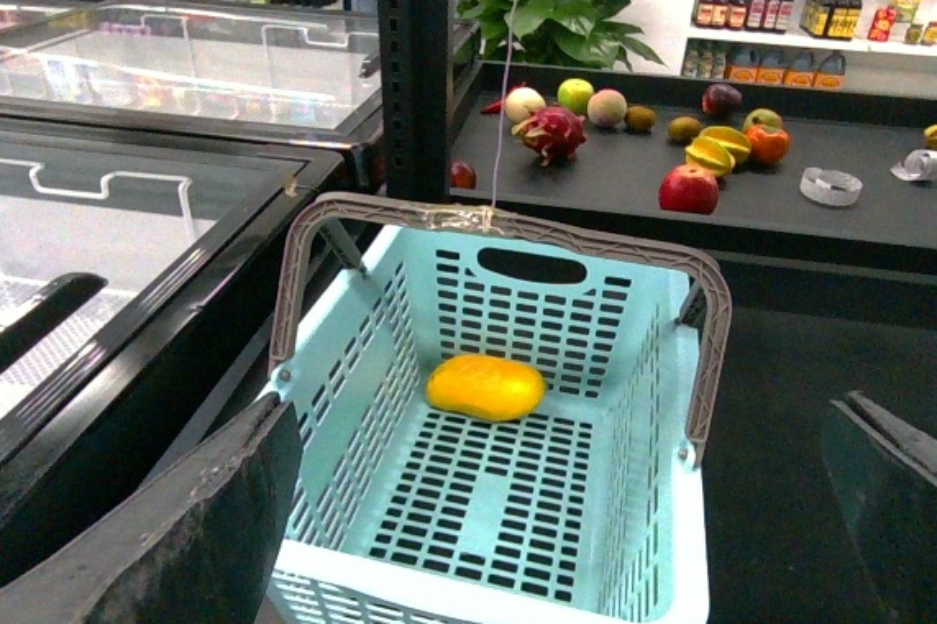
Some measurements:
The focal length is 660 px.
Operator: Relative to the claw's center line in the wrist camera, how far up or down is the basket located at (658, 542)? Report lengths in cm. Leave out the unit. Positive means up.
Robot: -24.4
Operator: Sideways distance, fingertips to the basket located at (658, 542)? Report lengths in cm. Leave out the unit. Count right as positive.
Robot: 8.4
Operator: Say the depth of the basket located at (658, 542). Report lengths in cm. Leave out the unit.
Robot: 37.1
